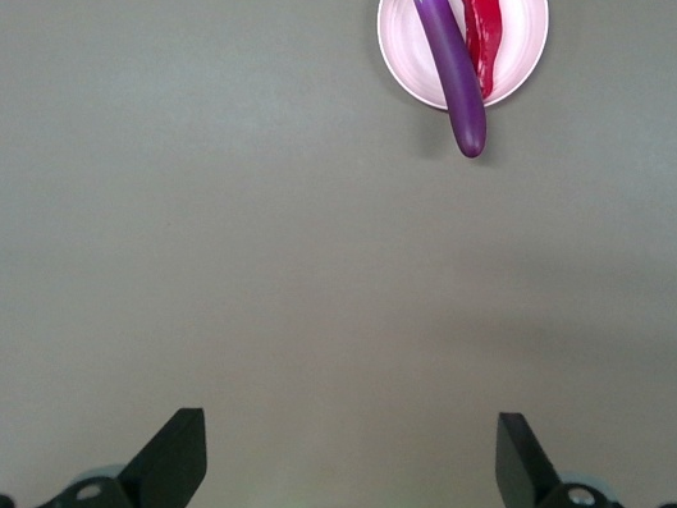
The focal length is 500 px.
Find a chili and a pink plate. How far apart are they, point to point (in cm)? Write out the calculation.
Chili: at (481, 24), depth ≈ 56.1 cm
Pink plate: at (524, 19), depth ≈ 58.3 cm
Gap across the image ≈ 5.7 cm
Depth gap = 58.3 − 56.1 = 2.2 cm
Distance = √(gap across the image² + depth gap²) = √(5.7² + 2.2²) = 6.1 cm
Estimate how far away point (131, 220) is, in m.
0.66
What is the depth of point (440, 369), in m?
0.67
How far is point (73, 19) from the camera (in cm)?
61.5
